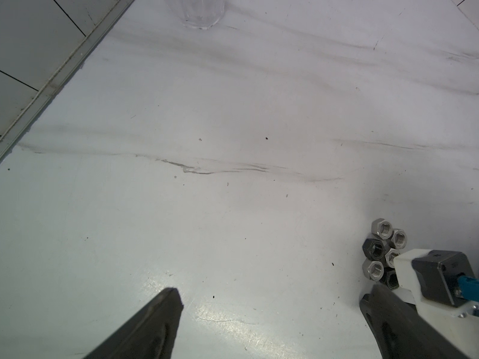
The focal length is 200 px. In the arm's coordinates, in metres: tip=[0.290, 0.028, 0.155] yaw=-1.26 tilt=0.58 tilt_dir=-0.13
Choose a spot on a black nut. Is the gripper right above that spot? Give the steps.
Black nut: pixel (374, 247)
Going straight down, the gripper lands at: (234, 234)
Gap right in the picture ≈ 0.186 m
Gap up in the picture ≈ -0.026 m
Picture right, in the arm's axes = (cos(yaw), sin(yaw)) = (cos(-1.26), sin(-1.26)) = (0.306, -0.952)
Picture up, in the arm's axes = (-sin(yaw), cos(yaw)) = (0.952, 0.306)
Move = gap right × picture right + gap up × picture up = 0.186 × (0.306, -0.952) + (-0.026) × (0.952, 0.306) = (0.032, -0.185) m
New position = tip + move = (0.290, 0.028) + (0.032, -0.185) = (0.322, -0.157) m
Distance to move = √(0.032² + (-0.185)²) = 0.188 m
Lined up (within 0.02 m)? 0.188 ≥ 0.02, so no
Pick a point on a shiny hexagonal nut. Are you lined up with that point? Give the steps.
Shiny hexagonal nut: pixel (382, 228)
Going straight down, the gripper lands at: (234, 234)
Gap right in the picture ≈ 0.200 m
Gap up in the picture ≈ -0.003 m
Picture right, in the arm's axes = (cos(yaw), sin(yaw)) = (cos(-1.26), sin(-1.26)) = (0.306, -0.952)
Picture up, in the arm's axes = (-sin(yaw), cos(yaw)) = (0.952, 0.306)
Move = gap right × picture right + gap up × picture up = 0.200 × (0.306, -0.952) + (-0.003) × (0.952, 0.306) = (0.058, -0.191) m
New position = tip + move = (0.290, 0.028) + (0.058, -0.191) = (0.348, -0.163) m
Distance to move = √(0.058² + (-0.191)²) = 0.200 m
Lined up (within 0.02 m)? 0.200 ≥ 0.02, so no
